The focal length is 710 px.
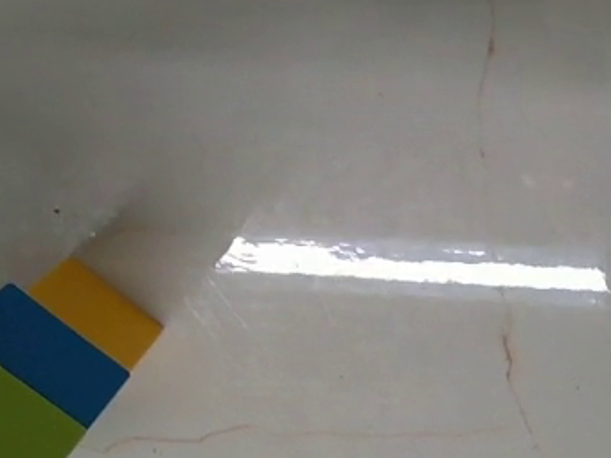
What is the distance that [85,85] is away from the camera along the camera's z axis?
0.569 ft

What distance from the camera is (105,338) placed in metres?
0.181

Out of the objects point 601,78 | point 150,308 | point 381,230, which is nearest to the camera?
point 601,78

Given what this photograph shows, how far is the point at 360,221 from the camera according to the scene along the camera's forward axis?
0.171m

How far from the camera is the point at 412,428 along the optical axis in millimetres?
191

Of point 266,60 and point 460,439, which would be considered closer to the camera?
point 266,60

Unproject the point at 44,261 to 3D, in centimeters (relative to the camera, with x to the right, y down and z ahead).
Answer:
(-7.0, 0.9, 19.6)

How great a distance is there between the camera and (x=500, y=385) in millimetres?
180

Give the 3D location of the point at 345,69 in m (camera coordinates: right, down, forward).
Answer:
(0.009, -0.035, 0.158)

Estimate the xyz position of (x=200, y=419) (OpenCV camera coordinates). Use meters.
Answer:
(-0.030, 0.055, 0.206)

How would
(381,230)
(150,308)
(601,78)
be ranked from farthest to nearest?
(150,308) → (381,230) → (601,78)

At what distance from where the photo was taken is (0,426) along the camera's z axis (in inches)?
5.91

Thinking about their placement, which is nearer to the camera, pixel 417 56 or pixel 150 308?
pixel 417 56

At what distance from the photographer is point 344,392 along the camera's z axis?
191 mm

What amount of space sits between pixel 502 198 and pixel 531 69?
0.098ft

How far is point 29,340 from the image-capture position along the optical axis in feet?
0.550

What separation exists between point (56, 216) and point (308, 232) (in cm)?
6.6

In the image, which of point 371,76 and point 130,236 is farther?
point 130,236

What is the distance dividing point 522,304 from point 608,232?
0.089 feet

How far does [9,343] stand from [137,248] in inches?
1.53

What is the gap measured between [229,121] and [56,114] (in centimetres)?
4.3

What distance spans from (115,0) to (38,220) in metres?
0.062

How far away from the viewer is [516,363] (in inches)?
6.94
